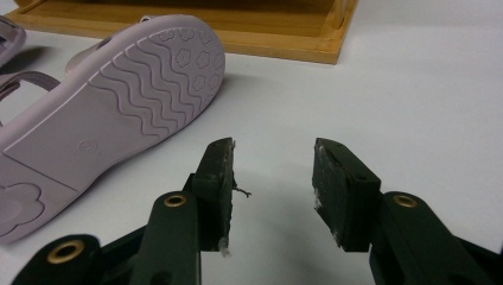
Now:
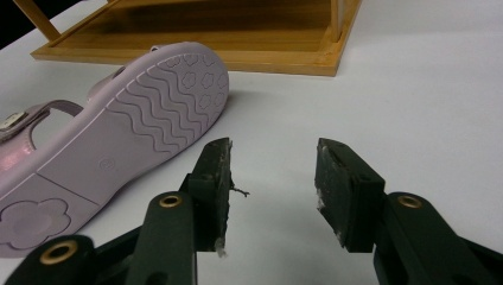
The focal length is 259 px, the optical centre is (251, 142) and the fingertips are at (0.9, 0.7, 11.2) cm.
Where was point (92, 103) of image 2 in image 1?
[72, 76]
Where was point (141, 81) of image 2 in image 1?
[130, 54]
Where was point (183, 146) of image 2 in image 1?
[173, 130]
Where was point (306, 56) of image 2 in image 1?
[306, 41]
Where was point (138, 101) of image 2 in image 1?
[125, 77]
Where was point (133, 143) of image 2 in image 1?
[118, 124]
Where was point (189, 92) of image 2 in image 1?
[182, 70]
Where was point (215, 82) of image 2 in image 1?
[211, 62]
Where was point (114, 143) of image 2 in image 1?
[97, 122]
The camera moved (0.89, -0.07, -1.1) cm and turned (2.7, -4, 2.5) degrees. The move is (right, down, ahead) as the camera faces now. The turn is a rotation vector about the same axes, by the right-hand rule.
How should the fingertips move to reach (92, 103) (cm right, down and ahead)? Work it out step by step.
Match in image 1: (72, 76)
Lens distortion: small
Without the rotation = (72, 76) rotated by (-2.7, 4, -2.5) degrees = (97, 98)
Disparity in x = 97 − 92 = 5 px, too small to triangulate
Depth ≈ 13.8 cm
Right of the camera = (x − centre x) × depth / focal length = (92 − 251) × 13.8 / 259 = -8.5 cm
Down from the camera = (y − centre y) × depth / focal length = (103 − 142) × 13.8 / 259 = -2.1 cm
From the fingertips = (right, down, depth) − fingertips = (-8.5, -2.1, 13.8) − (0.9, 0.7, 11.2) = (-9.4, -2.8, 2.6) cm
Between the fingers? no
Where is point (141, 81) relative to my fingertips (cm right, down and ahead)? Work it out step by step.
Match in image 1: (130, 54)
Lens distortion: small
Without the rotation = (130, 54) rotated by (-2.7, 4, -2.5) degrees = (150, 74)
Disparity in x = 150 − 141 = 9 px, too small to triangulate
Depth ≈ 14.6 cm
Right of the camera = (x − centre x) × depth / focal length = (141 − 251) × 14.6 / 259 = -6.2 cm
Down from the camera = (y − centre y) × depth / focal length = (81 − 142) × 14.6 / 259 = -3.4 cm
From the fingertips = (right, down, depth) − fingertips = (-6.2, -3.4, 14.6) − (0.9, 0.7, 11.2) = (-7.1, -4.1, 3.4) cm
Between the fingers? no
